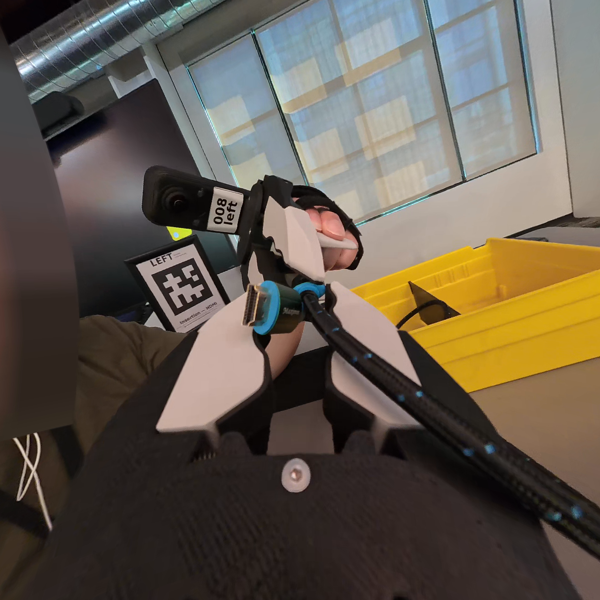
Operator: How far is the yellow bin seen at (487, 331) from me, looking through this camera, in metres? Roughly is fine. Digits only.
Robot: 0.25
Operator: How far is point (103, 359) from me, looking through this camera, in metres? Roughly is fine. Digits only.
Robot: 0.35
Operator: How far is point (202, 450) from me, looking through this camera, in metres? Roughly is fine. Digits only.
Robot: 0.06
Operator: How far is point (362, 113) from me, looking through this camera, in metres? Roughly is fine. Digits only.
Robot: 2.54
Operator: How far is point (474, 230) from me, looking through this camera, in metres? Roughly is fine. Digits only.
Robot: 2.72
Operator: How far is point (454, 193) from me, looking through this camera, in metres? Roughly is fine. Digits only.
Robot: 2.63
